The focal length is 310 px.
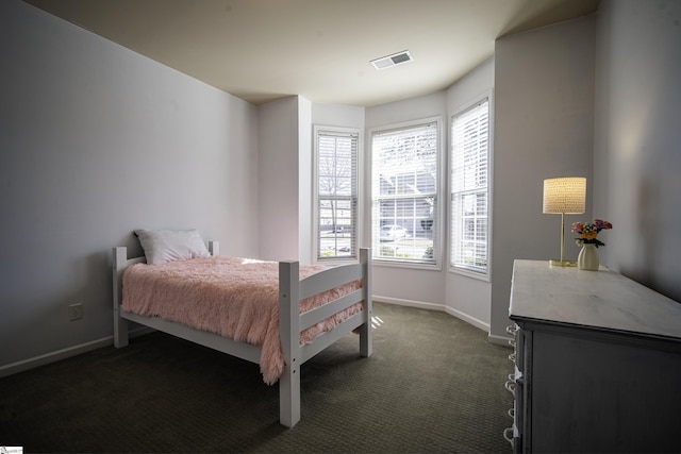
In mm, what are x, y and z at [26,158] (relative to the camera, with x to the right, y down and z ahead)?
(-2200, -476, 2172)

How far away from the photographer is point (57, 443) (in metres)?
1.46

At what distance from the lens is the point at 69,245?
7.85ft

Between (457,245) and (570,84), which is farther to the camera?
(457,245)

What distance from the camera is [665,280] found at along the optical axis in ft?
4.18

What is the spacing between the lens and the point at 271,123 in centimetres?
394

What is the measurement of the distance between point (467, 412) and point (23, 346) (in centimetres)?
297

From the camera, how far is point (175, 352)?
250 centimetres

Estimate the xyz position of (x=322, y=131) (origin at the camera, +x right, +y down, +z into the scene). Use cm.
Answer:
(-23, -123, 398)

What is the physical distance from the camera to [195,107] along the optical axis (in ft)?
10.8

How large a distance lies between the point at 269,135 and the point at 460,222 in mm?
2543

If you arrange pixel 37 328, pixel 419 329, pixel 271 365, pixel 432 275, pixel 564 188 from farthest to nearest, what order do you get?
1. pixel 432 275
2. pixel 419 329
3. pixel 37 328
4. pixel 564 188
5. pixel 271 365

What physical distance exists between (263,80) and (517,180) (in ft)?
8.82

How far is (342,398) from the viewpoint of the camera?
185 centimetres

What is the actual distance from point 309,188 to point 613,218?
2904 mm

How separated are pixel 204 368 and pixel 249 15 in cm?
259

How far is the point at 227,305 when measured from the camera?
1793 millimetres

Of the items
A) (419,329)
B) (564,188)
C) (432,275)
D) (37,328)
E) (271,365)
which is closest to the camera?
(271,365)

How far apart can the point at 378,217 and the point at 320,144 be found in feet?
3.95

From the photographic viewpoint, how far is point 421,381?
80.8 inches

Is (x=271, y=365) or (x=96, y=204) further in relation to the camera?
(x=96, y=204)

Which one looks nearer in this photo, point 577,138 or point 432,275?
point 577,138

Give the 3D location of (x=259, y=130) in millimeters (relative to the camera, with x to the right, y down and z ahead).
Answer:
(-1062, -1263, 4051)
